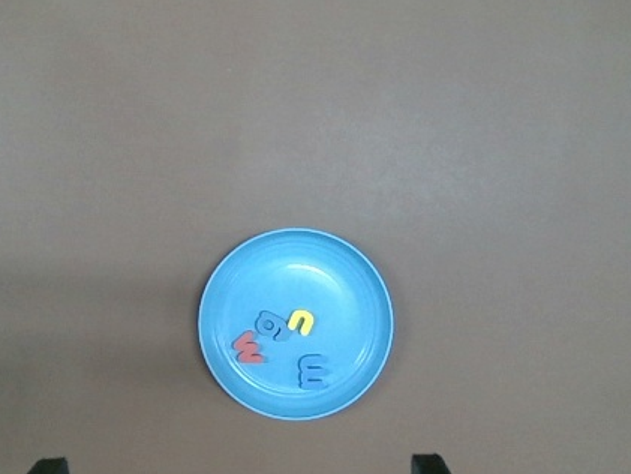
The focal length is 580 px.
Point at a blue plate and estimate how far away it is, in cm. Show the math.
Location: (296, 318)
Edge pixels: (228, 256), (363, 391)
Span in the image = √((363 - 228)² + (391 - 256)²) = 191 px
True span ≈ 19.7 cm
Depth = focal length × true span / span in the image = 580 × 19.7 / 191 = 59.8 cm
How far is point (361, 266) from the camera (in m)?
0.592
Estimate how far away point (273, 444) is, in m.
0.622
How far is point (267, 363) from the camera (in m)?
0.609
